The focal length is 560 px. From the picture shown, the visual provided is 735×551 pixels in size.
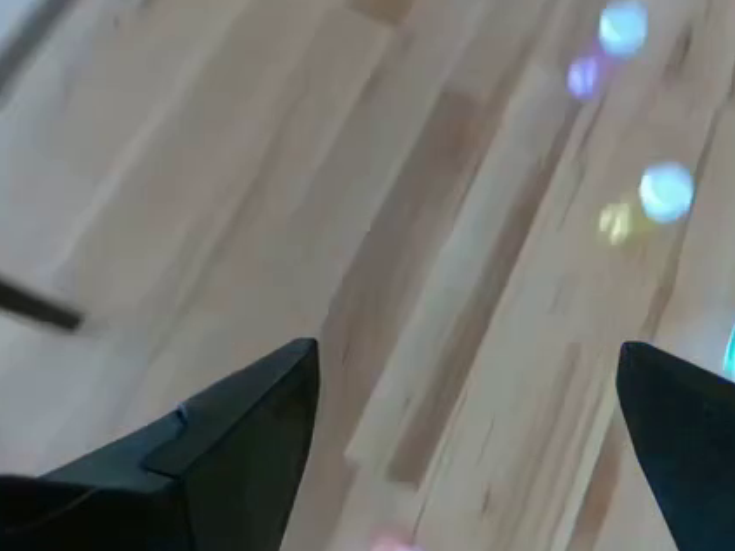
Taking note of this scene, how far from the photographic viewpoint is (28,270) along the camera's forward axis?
12.42 inches

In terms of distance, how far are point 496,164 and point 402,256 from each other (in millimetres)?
86

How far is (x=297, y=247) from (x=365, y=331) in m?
0.06

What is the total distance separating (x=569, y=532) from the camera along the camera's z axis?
0.992 ft

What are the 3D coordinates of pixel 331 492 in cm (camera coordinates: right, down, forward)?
(-1.8, 11.4, 30.0)

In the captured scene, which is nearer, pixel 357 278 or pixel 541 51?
pixel 357 278

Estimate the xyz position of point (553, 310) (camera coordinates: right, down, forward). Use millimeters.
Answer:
(112, 21, 329)

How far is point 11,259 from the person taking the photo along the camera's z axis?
12.44 inches

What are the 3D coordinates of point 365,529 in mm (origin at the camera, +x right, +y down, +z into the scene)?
(0, 133, 297)

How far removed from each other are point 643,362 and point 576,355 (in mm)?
247

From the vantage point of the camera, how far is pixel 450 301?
0.33m

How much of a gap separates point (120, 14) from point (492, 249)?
10.39 inches

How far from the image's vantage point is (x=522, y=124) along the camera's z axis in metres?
0.35

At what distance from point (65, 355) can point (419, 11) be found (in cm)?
29.3

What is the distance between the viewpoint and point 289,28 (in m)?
0.36

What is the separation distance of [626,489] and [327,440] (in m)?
0.17

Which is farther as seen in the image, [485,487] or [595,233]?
[595,233]

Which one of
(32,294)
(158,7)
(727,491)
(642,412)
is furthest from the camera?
(158,7)

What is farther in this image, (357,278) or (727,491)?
(357,278)

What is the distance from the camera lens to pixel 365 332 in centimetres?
31.9

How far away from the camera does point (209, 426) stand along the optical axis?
0.07 m

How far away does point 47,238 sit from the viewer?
1.048ft

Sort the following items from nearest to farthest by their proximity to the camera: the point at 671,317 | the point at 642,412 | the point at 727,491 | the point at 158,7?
the point at 727,491
the point at 642,412
the point at 671,317
the point at 158,7
